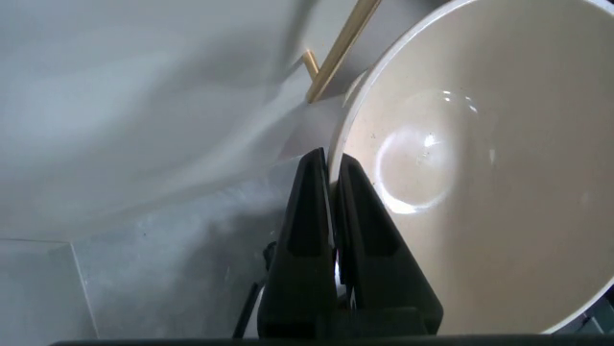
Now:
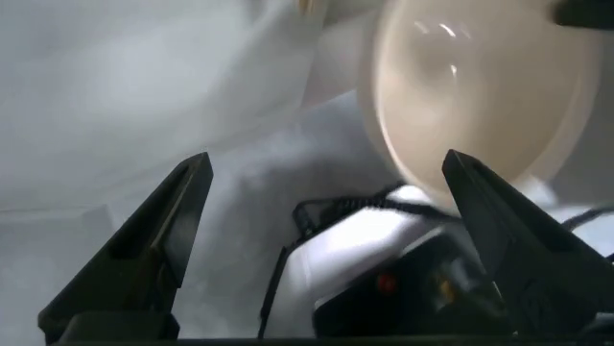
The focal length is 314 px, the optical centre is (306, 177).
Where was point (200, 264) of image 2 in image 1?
[162, 306]
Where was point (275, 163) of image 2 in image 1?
[243, 210]
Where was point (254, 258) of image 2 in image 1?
[217, 300]
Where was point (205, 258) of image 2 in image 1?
[168, 299]
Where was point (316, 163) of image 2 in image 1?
[279, 211]
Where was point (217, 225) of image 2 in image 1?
[183, 266]
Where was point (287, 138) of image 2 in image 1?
[255, 188]
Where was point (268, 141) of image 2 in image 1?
[238, 189]
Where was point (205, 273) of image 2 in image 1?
[167, 315]
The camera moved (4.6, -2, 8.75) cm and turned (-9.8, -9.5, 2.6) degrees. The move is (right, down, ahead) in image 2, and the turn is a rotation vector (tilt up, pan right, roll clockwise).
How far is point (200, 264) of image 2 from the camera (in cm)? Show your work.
Match in image 1: (162, 306)
Lens distortion: small
Without the rotation = (162, 306) rotated by (9.8, 9.5, -2.6) degrees = (231, 246)
Parallax in x = 231 - 200 = 31 px
Pixels from centre = 231 - 306 = -75 px
Depth = (focal length * move right - pixels from centre * move ahead) / parallax = (314 * 4.6 - (-75) * 8.75) / 31 = (1444.4 - (-656.25)) / 31 = 2100.65 / 31 = 67.8 cm
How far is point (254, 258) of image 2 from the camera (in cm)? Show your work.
Match in image 1: (217, 300)
Lens distortion: small
Without the rotation = (217, 300) rotated by (9.8, 9.5, -2.6) degrees = (278, 241)
Parallax in x = 278 - 254 = 24 px
Pixels from centre = 278 - 306 = -28 px
Depth = (focal length * move right - pixels from centre * move ahead) / parallax = (314 * 4.6 - (-28) * 8.75) / 24 = (1444.4 - (-245)) / 24 = 1689.4 / 24 = 70.4 cm
